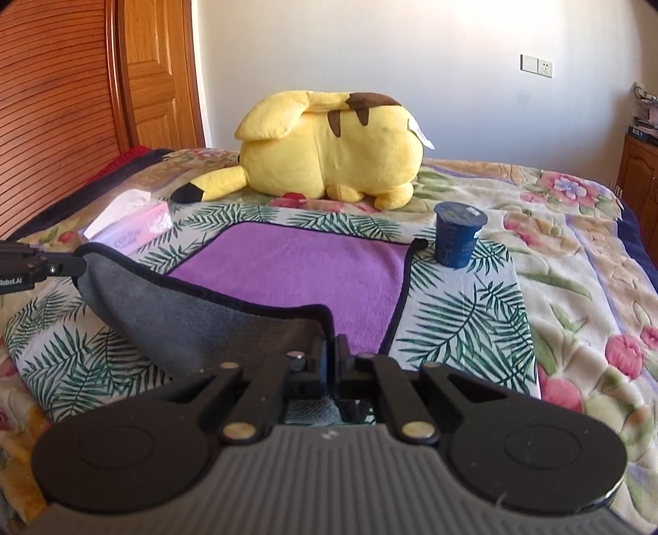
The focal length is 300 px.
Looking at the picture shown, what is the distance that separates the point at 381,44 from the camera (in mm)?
1176

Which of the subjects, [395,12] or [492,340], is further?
[395,12]

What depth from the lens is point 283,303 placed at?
0.310 metres

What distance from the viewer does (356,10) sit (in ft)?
3.592

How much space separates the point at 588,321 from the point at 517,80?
1334mm

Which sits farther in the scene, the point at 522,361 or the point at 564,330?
the point at 564,330

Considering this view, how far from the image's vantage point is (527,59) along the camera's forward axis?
94.5 cm

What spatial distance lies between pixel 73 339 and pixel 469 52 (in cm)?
166.5

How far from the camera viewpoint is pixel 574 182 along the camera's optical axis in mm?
608

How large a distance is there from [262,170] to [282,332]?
478 millimetres

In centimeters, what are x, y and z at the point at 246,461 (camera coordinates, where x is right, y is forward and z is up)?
(-1.5, 4.6, -3.5)

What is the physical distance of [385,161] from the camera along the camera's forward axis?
0.515 m

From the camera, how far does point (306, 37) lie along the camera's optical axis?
125.5cm

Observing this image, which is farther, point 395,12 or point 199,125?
point 199,125

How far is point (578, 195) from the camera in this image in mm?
573

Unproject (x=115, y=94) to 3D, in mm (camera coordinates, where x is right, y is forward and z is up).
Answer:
(-679, 662, 555)

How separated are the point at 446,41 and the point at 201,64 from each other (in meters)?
1.447
